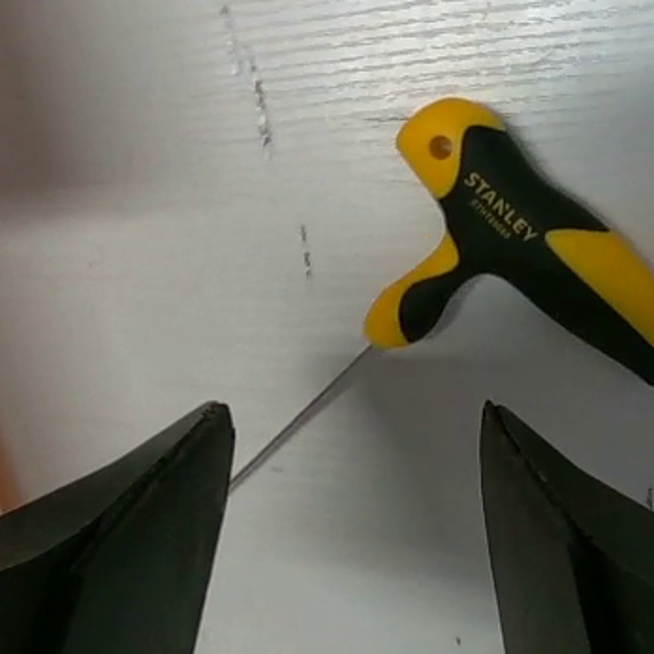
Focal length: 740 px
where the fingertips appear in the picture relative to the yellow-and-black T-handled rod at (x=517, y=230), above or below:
below
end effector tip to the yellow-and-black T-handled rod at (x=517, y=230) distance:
0.051 meters
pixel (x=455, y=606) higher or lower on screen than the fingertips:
lower
